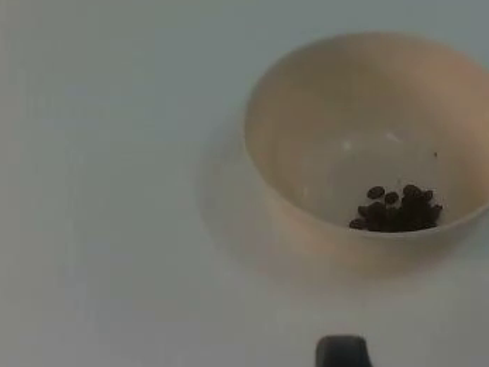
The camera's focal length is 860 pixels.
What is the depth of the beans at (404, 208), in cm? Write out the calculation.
True span ≈ 4.6 cm
Endpoints: (358, 208), (441, 208)
Apparent span = 441 − 358 = 83 px
Depth = focal length × true span ÷ apparent span = 860 × 4.6 ÷ 83 = 47.7 cm
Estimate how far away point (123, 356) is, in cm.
43.5
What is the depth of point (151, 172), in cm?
51.5
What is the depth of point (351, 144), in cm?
51.7
